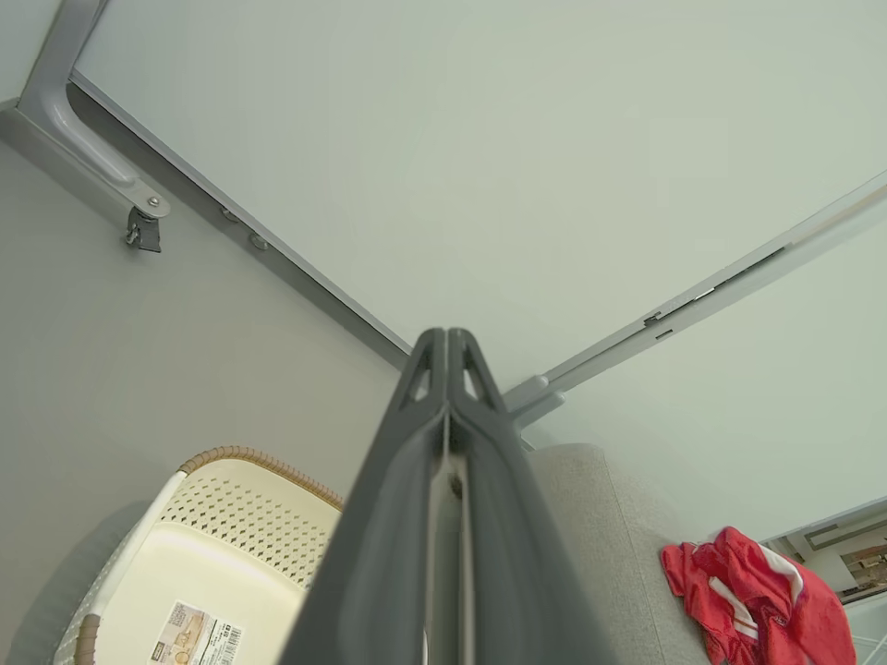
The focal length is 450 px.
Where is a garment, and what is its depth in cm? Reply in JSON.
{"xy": [767, 610], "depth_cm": 50.1}
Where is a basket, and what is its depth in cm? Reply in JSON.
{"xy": [196, 594], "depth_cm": 46.7}
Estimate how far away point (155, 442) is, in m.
0.528
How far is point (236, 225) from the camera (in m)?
0.847
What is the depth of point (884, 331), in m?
0.854
